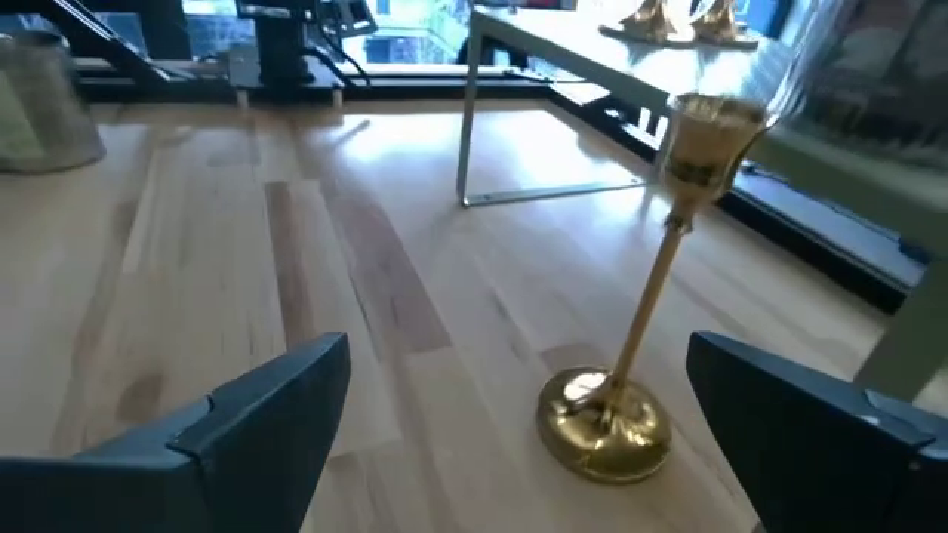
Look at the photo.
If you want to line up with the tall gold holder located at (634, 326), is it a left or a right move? right
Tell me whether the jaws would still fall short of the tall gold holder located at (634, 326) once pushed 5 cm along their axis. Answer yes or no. yes
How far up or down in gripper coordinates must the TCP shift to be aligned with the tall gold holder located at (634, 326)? down by 4.0 cm
